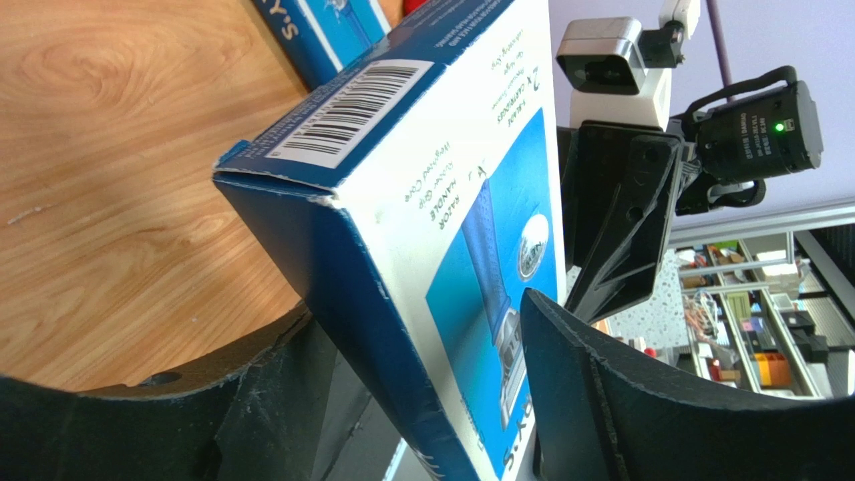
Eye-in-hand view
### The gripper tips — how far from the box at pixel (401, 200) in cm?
6.6 cm.

